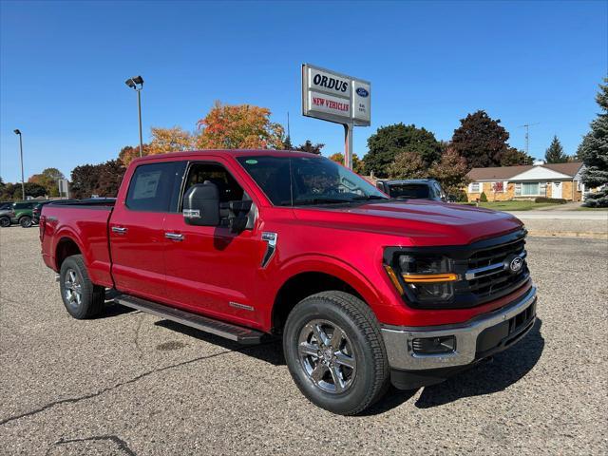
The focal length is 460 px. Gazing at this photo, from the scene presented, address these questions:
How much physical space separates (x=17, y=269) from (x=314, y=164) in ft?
29.9

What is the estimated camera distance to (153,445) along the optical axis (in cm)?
293

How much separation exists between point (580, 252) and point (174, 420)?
34.3 ft

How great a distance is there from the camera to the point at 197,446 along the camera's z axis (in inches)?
114

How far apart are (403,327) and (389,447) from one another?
76 cm

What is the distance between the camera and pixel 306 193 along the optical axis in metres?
4.02

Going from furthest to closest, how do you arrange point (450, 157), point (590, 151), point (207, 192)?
point (450, 157) > point (590, 151) > point (207, 192)

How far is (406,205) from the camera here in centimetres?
381

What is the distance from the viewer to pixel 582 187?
171ft

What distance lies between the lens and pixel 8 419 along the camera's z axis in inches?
130

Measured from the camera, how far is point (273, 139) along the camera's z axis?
37.8 metres

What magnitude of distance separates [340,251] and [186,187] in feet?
6.67

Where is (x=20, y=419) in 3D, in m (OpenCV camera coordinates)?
(-2.04, 1.37, 3.29)

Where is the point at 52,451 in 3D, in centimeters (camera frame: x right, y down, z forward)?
(-158, 140, 288)

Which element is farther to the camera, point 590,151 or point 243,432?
point 590,151

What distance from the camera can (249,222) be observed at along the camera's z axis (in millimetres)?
3670

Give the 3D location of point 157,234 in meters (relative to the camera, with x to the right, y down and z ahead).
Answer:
(-1.42, 0.06, 4.45)

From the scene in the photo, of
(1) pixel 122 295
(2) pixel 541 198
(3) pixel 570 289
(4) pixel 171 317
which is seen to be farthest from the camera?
(2) pixel 541 198

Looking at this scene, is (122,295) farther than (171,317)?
Yes

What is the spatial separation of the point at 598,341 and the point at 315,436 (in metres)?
3.32

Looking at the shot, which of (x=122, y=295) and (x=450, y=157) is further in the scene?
(x=450, y=157)

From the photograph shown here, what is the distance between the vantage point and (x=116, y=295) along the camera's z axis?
17.2 ft

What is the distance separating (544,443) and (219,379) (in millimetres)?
2449
